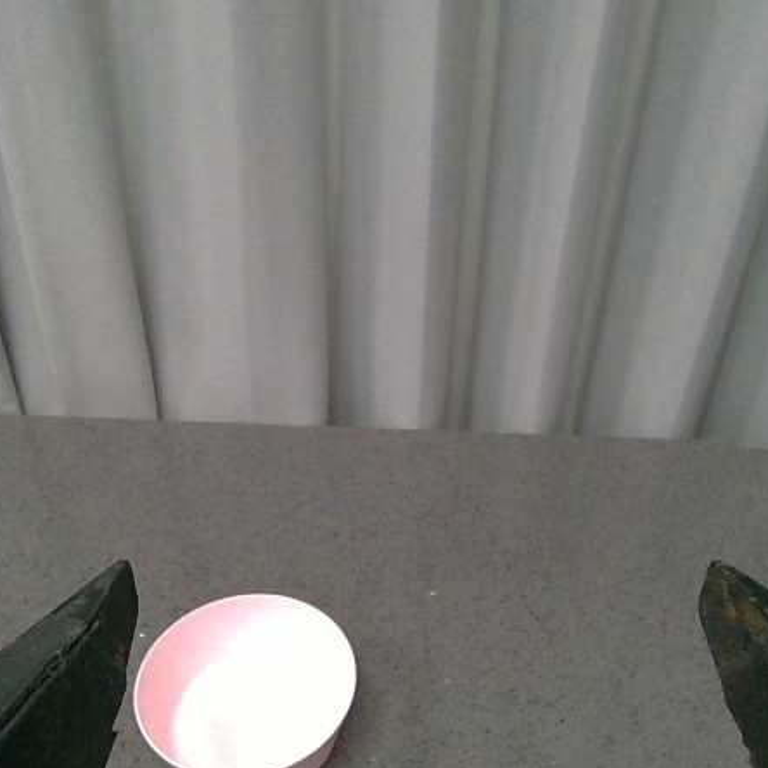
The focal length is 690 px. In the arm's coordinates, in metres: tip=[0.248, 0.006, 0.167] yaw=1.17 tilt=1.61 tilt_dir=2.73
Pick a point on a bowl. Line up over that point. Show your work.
Bowl: at (246, 697)
Going straight down, the gripper lands: below the image
Offset right in the image ≈ -0.074 m
Offset up in the image ≈ 0.216 m
Image right, in the arm's axes = (cos(yaw), sin(yaw)) = (cos(1.17), sin(1.17)) = (0.390, 0.921)
Image up, in the arm's axes = (-sin(yaw), cos(yaw)) = (-0.921, 0.390)
Move = offset right * image right + offset up * image up = -0.074 * (0.390, 0.921) + 0.216 * (-0.921, 0.390) = (-0.228, 0.016) m
Target = tip + move = (0.248, 0.006) + (-0.228, 0.016) = (0.020, 0.022) m
Length of the move = sqrt((-0.228)^2 + 0.016^2) = 0.229 m
Lined up before the move (within 0.02 m)? 0.229 >= 0.02, so no
